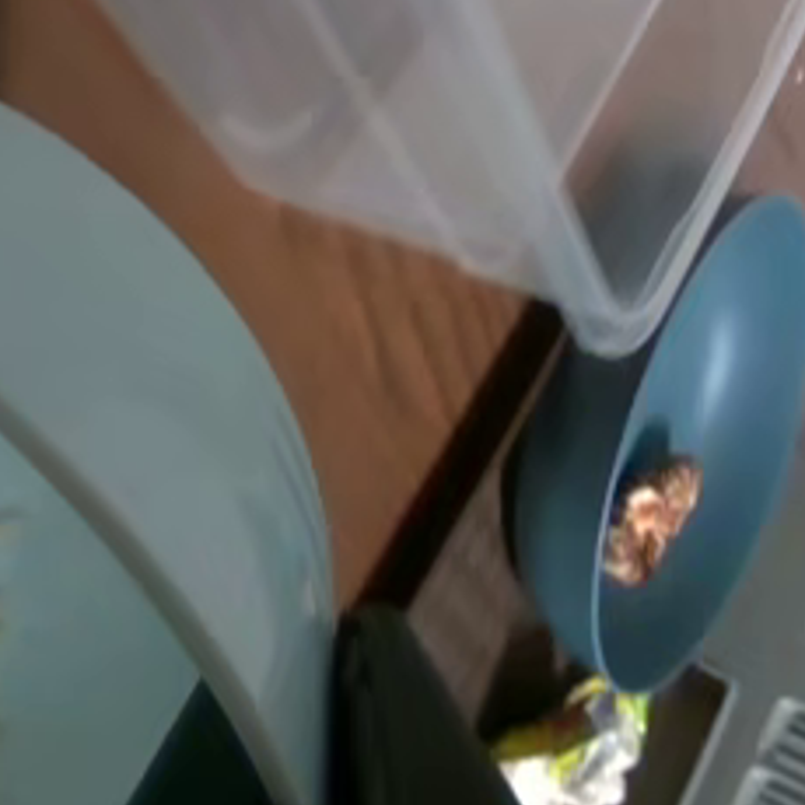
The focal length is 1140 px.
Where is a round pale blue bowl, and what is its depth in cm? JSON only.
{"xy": [705, 397], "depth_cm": 50.6}
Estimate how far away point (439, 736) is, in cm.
6.9
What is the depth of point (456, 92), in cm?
16.8
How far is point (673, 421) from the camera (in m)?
0.505
